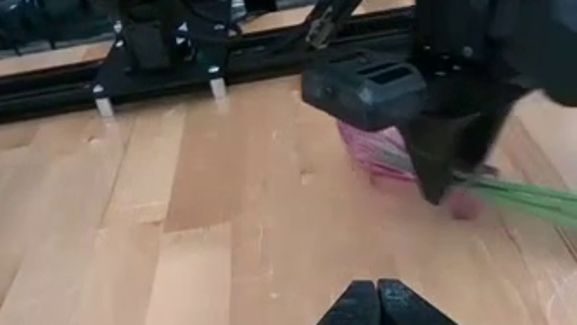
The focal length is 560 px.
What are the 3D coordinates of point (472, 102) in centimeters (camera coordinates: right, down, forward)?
(9.2, -2.9, 28.0)

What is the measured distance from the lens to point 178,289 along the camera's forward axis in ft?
1.061

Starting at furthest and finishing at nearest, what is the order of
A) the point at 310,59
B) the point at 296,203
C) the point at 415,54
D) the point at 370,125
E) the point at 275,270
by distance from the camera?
the point at 310,59, the point at 296,203, the point at 275,270, the point at 415,54, the point at 370,125

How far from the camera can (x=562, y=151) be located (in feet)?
1.235

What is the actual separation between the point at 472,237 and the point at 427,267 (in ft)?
0.118

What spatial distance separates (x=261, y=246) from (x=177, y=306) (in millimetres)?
64

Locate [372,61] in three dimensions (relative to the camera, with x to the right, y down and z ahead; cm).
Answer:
(4.0, -4.7, 26.8)

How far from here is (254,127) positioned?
1.542 ft

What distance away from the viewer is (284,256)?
332 mm

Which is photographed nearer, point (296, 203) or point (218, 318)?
point (218, 318)

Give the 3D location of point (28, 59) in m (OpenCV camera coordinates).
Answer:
(-0.303, -0.119, 0.673)

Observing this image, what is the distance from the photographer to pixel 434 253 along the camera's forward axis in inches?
12.39

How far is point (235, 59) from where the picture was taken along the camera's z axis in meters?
0.542

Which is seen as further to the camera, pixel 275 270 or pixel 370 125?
pixel 275 270

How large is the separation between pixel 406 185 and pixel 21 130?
36.8 cm

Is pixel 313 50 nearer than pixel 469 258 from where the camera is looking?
No

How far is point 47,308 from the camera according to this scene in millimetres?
327

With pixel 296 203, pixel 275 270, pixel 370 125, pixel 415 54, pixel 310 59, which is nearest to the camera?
pixel 370 125

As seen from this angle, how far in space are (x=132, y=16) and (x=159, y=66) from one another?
52 millimetres

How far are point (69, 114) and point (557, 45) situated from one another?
0.444 m

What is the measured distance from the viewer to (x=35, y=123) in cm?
54.2

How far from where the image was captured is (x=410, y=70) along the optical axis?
25.6cm

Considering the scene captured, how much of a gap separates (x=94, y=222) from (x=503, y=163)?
0.937 ft
